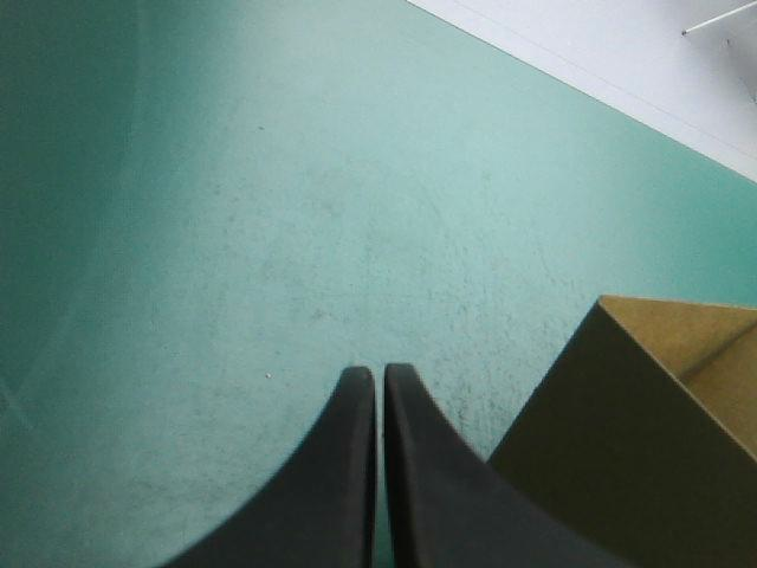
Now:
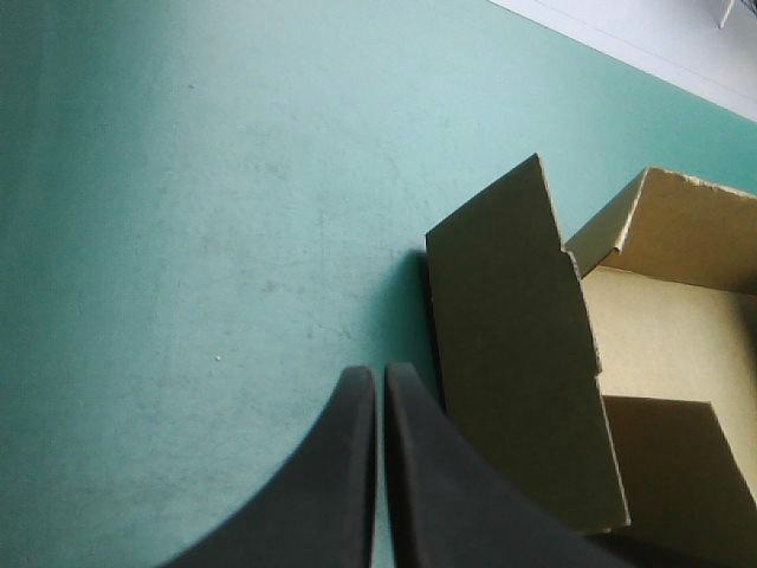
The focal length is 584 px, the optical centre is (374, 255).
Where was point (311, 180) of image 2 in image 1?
[361, 220]
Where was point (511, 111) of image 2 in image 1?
[549, 170]
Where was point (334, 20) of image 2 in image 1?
[390, 76]
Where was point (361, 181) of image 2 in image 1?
[406, 224]
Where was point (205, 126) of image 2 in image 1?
[271, 164]
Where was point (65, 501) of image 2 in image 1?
[128, 492]
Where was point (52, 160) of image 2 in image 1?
[139, 185]
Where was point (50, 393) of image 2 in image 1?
[122, 392]
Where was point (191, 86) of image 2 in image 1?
[261, 128]
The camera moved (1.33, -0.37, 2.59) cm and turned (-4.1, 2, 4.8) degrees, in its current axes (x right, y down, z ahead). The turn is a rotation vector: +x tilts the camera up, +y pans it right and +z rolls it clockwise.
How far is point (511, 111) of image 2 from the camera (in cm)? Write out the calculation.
Match in image 1: (549, 170)
Lens distortion: small
Corrected for the turn = (549, 170) rotated by (4.1, -2, -4.8) degrees = (520, 114)
Shift in x = 520 - 511 = 9 px, too small to triangulate
Depth ≈ 50.7 cm
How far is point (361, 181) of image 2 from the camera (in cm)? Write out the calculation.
Match in image 1: (406, 224)
Lens distortion: small
Corrected for the turn = (406, 224) rotated by (4.1, -2, -4.8) degrees = (381, 180)
Shift in x = 381 - 361 = 20 px
Pixels from centre = 381 - 374 = 7 px
Depth = (focal length · move right - pixels from centre · move ahead) / shift = (584 · 1.33 - 7 · 2.59) / 20 = (776.72 - 18.13) / 20 = 758.59 / 20 = 37.9 cm
